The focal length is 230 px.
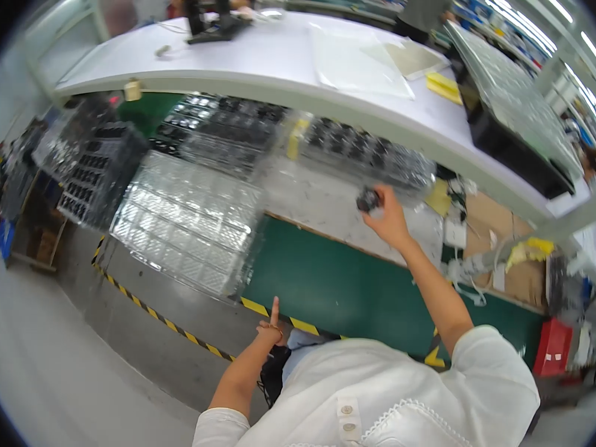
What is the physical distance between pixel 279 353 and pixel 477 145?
671mm

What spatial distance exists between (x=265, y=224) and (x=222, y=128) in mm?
366

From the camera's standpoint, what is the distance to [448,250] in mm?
685

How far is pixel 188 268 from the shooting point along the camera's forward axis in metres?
0.54

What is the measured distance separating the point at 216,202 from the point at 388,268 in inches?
20.92

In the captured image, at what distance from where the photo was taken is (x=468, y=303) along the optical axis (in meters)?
0.64

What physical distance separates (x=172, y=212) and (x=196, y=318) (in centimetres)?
107.5

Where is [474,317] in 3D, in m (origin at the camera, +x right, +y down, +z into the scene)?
(0.677, 0.358, 0.629)

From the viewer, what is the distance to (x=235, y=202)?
59.0 cm

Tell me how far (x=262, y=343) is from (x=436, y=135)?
52.2 centimetres

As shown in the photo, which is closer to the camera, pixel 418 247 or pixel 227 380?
pixel 227 380

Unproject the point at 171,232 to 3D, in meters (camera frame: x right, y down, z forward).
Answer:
(-0.354, 0.022, 0.572)

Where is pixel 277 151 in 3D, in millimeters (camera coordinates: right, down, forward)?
(-75, -264, 815)

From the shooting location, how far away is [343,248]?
66.9cm

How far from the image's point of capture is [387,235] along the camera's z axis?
1.361 feet

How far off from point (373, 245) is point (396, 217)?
25.9 cm

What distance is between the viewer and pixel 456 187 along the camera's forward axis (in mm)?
785

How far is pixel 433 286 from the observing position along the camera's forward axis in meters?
0.34

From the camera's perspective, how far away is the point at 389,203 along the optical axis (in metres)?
0.42
